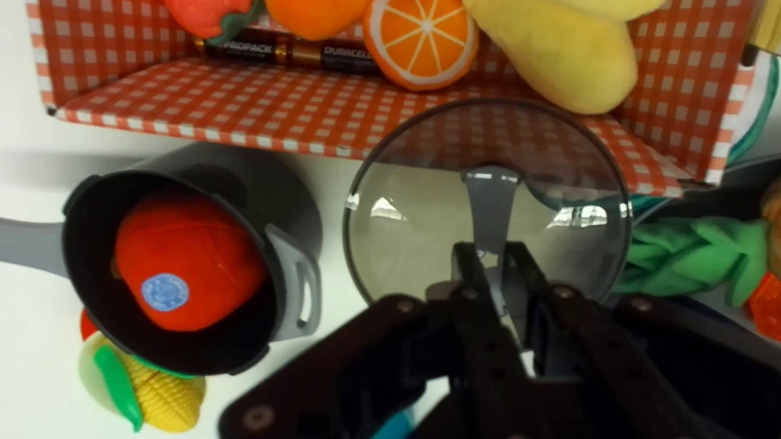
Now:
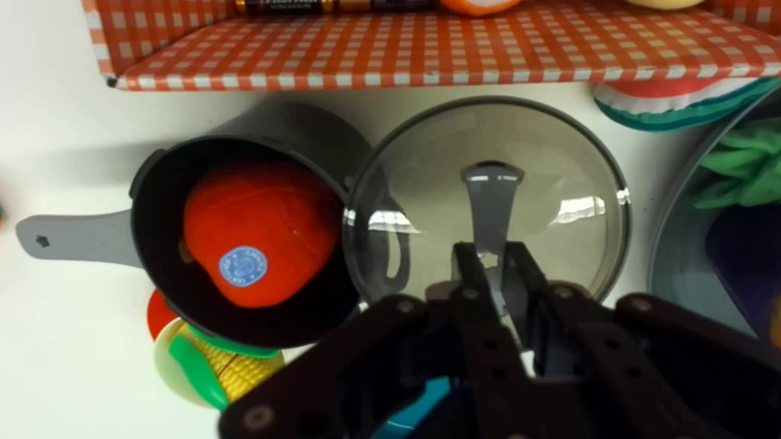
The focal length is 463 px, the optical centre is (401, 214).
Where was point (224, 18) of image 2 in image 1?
[181, 56]
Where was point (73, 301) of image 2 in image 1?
[10, 294]
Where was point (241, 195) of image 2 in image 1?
[171, 225]
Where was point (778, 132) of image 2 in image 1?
[679, 233]
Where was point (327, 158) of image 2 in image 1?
[256, 202]
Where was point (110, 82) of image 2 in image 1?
[50, 111]
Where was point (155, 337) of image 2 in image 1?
[83, 341]
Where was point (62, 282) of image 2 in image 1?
[2, 274]
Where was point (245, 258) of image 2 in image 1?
[168, 285]
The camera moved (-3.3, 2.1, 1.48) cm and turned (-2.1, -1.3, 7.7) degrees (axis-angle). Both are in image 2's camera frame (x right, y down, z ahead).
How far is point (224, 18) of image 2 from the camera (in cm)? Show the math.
In image 1: (181, 56)
Lens distortion: small
With the camera's turn undone = (181, 56) rotated by (2.1, 1.3, -7.7) degrees = (171, 69)
Disparity in x = 171 − 224 = -53 px
Pixels from centre = 171 − 401 = -230 px
Depth = (focal length × move right − pixels from centre × move ahead) ÷ disparity = (463 × (-3.3) − (-230) × 1.48) ÷ (-53) = (-1527.9 − (-340.4)) ÷ (-53) = -1187.5 ÷ (-53) = 22.4 cm
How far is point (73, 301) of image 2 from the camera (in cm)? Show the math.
In image 1: (10, 294)
Lens distortion: small
With the camera's turn undone = (10, 294) rotated by (2.1, 1.3, -7.7) degrees = (43, 325)
Disparity in x = 43 − 73 = -30 px
Pixels from centre = 43 − 401 = -358 px
Depth = (focal length × move right − pixels from centre × move ahead) ÷ disparity = (463 × (-3.3) − (-358) × 1.48) ÷ (-30) = (-1527.9 − (-529.84)) ÷ (-30) = -998.06 ÷ (-30) = 33.3 cm
